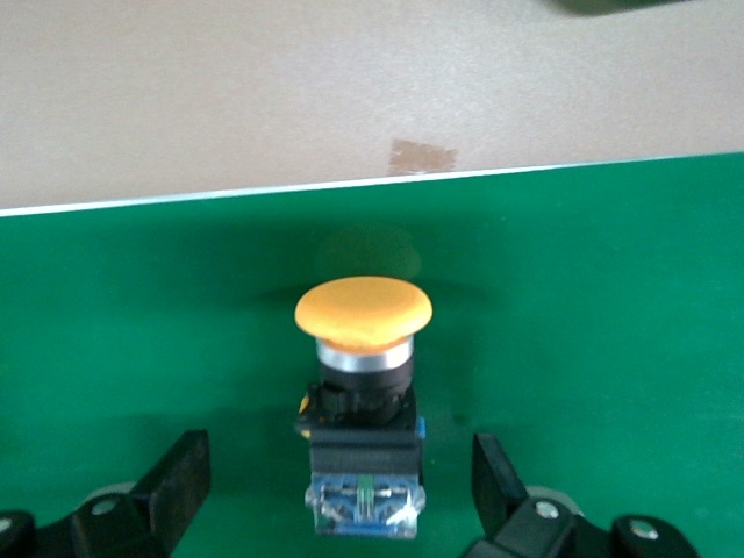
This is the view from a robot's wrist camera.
<question>What's the offset between my fingertips and the green tray at 582,340, per axis of my own frame, in centimetres? A rough figure will do. Spell it out.</question>
<answer>right: eight centimetres, up: four centimetres, back: one centimetre</answer>
<question>How do I reposition the tool tip sideways and up or down so it's aimed at the yellow button at 360,314, in centimetres? A rough figure will do. Spell it out.</question>
<answer>right: one centimetre, up: five centimetres</answer>
<question>What's the z-distance of the yellow button at 360,314 from the camera, in centimetres? A rough figure will do. Spell it out.</question>
<answer>thirteen centimetres</answer>
